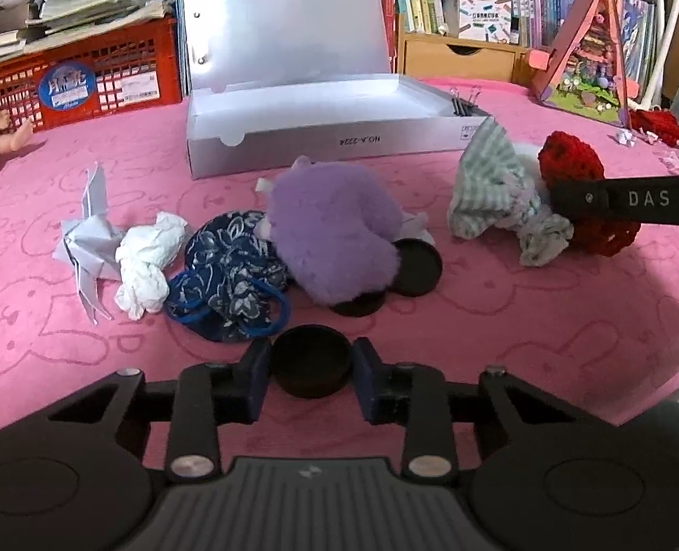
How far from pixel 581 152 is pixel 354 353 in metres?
0.188

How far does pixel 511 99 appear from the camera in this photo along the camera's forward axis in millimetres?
608

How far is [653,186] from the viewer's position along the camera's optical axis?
0.124 meters

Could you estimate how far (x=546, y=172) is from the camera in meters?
0.224

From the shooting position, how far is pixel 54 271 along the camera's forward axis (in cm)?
21.6

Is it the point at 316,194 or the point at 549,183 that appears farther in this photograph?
the point at 549,183

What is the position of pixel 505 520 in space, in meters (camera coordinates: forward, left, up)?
(0.048, -0.025, -0.036)

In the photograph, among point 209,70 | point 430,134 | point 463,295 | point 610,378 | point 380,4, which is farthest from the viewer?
point 380,4

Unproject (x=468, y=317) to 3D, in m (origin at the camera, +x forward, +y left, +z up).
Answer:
(0.201, -0.067, -0.022)

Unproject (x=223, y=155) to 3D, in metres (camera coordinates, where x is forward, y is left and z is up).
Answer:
(0.310, 0.094, 0.098)

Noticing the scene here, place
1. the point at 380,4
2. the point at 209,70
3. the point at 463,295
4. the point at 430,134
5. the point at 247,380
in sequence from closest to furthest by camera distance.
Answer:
the point at 247,380, the point at 463,295, the point at 430,134, the point at 209,70, the point at 380,4

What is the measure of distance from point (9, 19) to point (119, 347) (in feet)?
1.996

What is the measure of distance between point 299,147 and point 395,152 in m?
0.087

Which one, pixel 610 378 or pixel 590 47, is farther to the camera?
pixel 590 47

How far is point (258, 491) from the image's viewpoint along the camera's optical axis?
0.056m

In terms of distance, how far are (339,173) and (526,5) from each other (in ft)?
2.400

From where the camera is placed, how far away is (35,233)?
9.85 inches

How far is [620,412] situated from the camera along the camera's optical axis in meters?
0.150

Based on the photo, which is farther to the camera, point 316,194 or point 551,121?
point 551,121

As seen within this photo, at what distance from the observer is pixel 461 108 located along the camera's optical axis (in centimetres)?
41.3

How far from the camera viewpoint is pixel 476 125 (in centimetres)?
35.1

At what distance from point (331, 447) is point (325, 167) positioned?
0.129 m

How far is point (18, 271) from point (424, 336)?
0.264m
